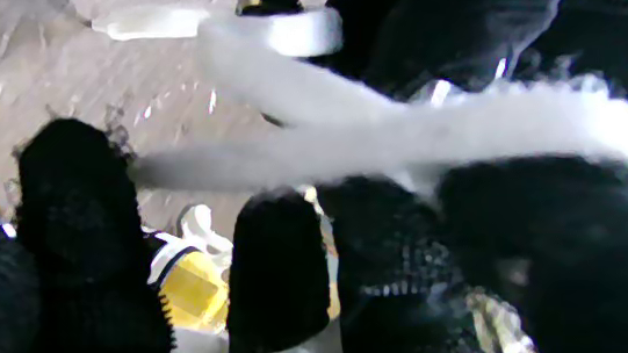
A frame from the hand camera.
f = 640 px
<question>What's the difference between how far the point at (341, 27) is and how far the point at (337, 174) is from the camera? I need it in centimeters.</question>
<answer>7.4 centimeters</answer>
<question>distance from the point at (341, 27) to the point at (148, 49)? I need it in centimeters.</question>
<answer>16.6 centimeters</answer>
<question>What's the as-the-crow-flies distance from the point at (524, 171) to the point at (623, 285)? I need it in centimeters.</question>
<answer>2.3 centimeters</answer>
<question>What's the depth of the point at (524, 171) in this frame? I need it in centimeters.</question>
<answer>8.6 centimeters</answer>
<question>Quick sanity check: the point at (148, 49) more than 66 centimeters out from the camera? True or false?</question>
<answer>false</answer>
<question>Find which of the point at (37, 103) and the point at (623, 285) lies farther from the camera.</question>
<answer>the point at (37, 103)</answer>
